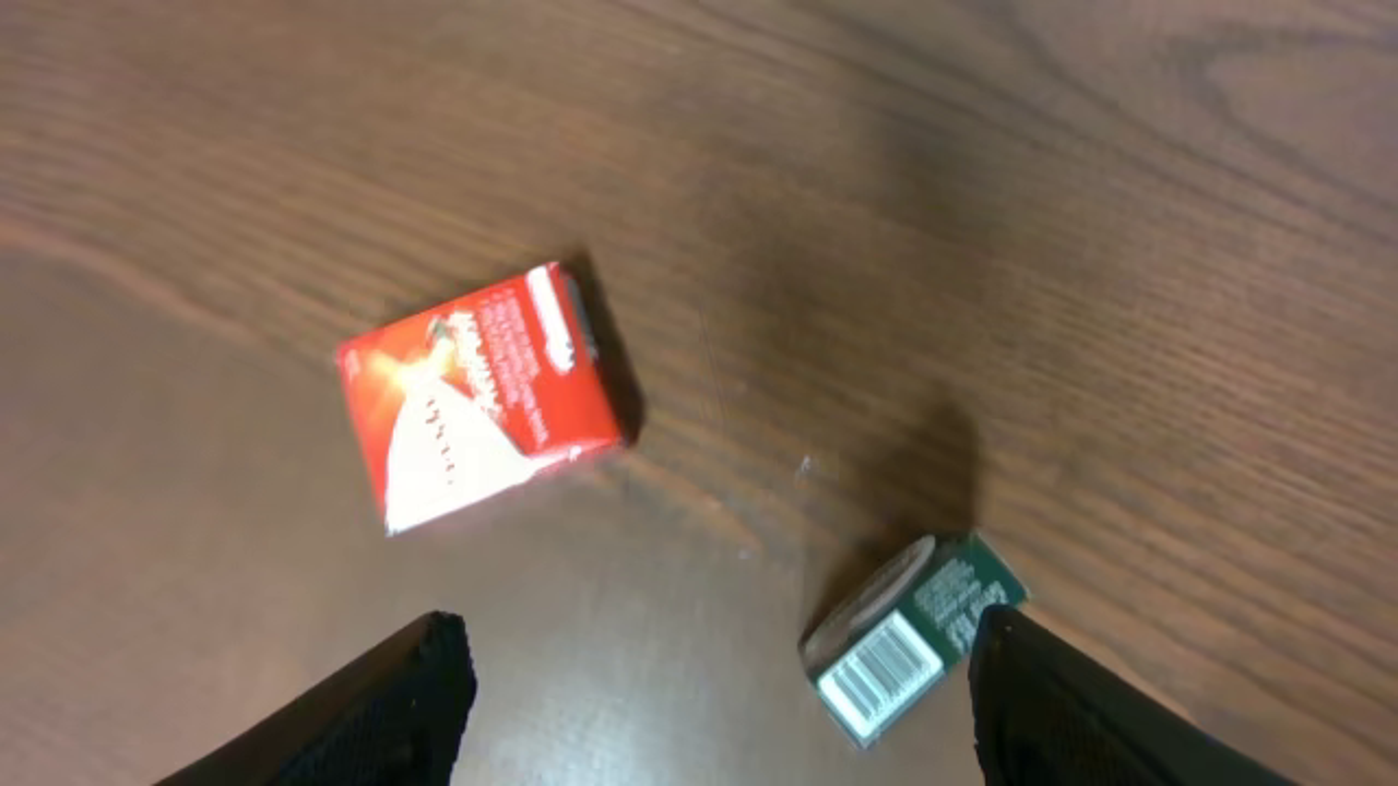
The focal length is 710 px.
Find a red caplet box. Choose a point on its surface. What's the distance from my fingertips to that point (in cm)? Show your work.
Where the fingertips would meet: at (697, 645), depth: about 9.5 cm
Red caplet box: at (472, 383), depth: about 25.0 cm
Ahead = object depth - fingertip depth = 25.0 - 9.5 = 15.5 cm
Right of the fingertips: about -8.1 cm
Down from the fingertips: about -3.8 cm
Straight-line distance = sqrt(ahead^2 + right^2 + down^2) = sqrt(15.5^2 + (-8.1)^2 + (-3.8)^2) = 17.9 cm
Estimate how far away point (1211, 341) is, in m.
0.266
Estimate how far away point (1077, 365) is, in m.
0.267
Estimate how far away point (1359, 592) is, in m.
0.248
